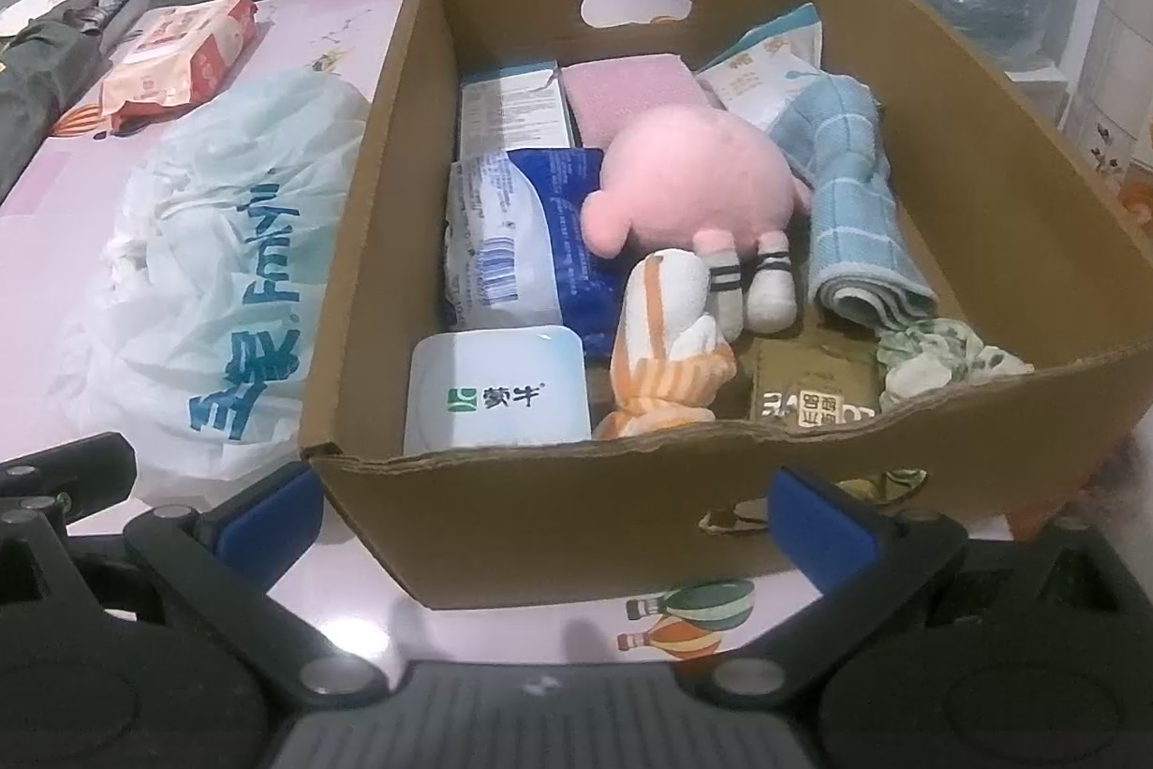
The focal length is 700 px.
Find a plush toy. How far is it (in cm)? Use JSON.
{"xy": [701, 181], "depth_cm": 30.8}
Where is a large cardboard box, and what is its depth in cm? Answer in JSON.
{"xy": [1055, 278], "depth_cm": 24.1}
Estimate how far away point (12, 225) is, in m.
0.466
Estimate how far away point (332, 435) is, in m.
0.177
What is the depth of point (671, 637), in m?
0.240
